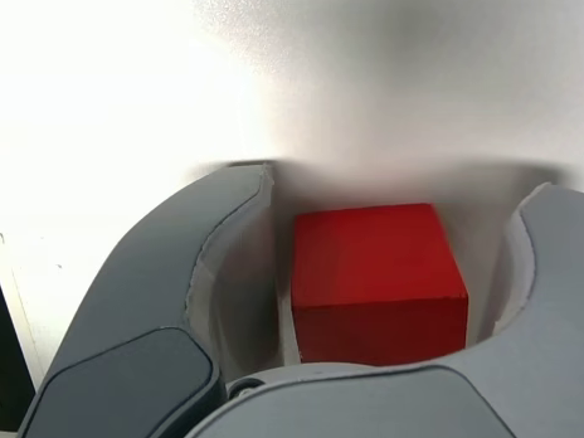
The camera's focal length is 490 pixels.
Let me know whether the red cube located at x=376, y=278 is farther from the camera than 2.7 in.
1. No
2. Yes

2. Yes

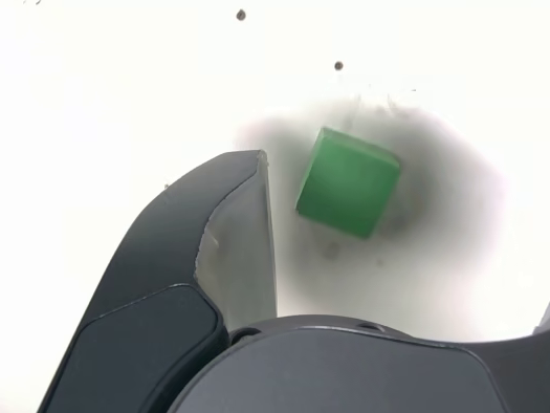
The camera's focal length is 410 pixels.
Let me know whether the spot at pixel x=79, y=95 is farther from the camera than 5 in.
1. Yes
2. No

1. Yes

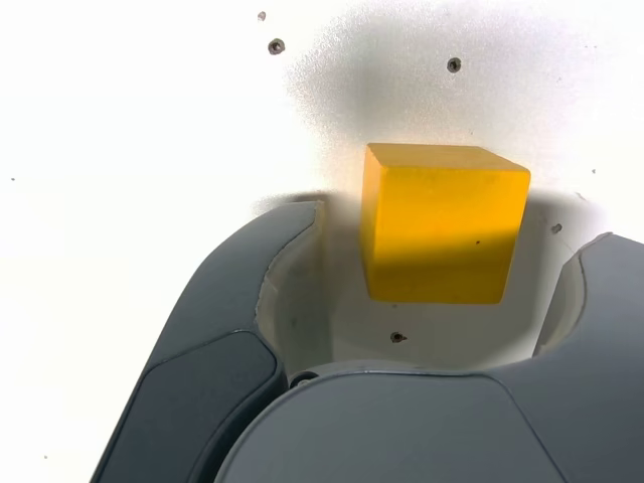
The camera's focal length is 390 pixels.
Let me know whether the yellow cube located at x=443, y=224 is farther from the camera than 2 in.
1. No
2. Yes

2. Yes

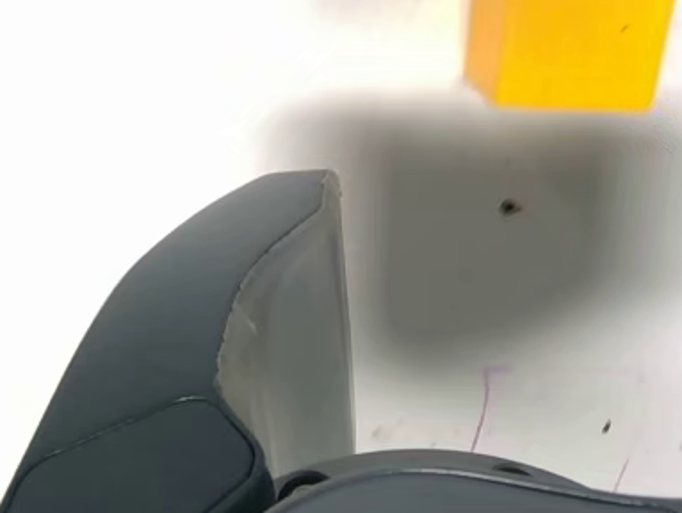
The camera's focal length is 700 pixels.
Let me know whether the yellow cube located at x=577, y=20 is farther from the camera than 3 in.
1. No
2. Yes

2. Yes

